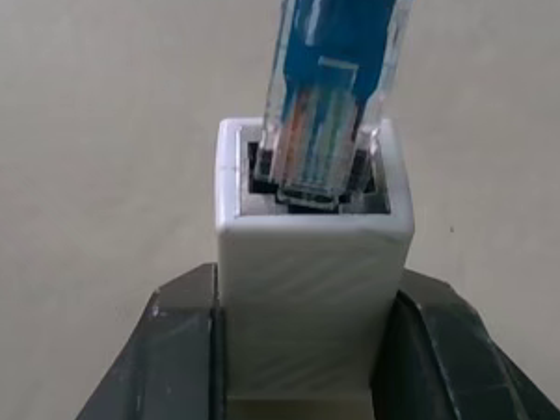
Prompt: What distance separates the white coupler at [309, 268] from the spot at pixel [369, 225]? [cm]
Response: approx. 0.8 cm

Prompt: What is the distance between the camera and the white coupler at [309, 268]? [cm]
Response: approx. 7.9 cm

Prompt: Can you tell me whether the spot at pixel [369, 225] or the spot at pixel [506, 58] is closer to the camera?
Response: the spot at pixel [369, 225]

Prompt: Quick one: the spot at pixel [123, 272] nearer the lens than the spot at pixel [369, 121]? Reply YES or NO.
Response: NO

